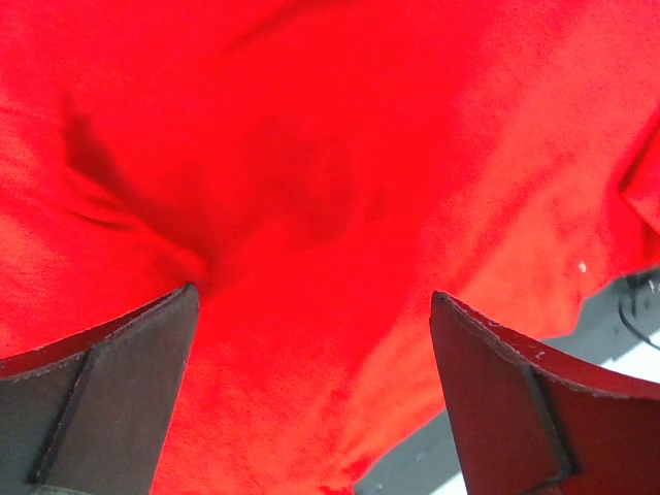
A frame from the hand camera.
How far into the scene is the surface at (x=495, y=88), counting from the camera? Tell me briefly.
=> Looks like 18.1 cm.
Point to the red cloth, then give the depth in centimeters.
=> (x=309, y=155), 16.2 cm
